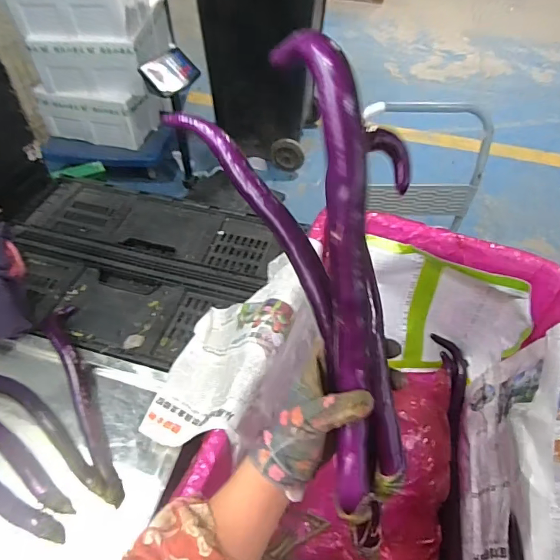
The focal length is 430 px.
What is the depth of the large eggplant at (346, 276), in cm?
33.5
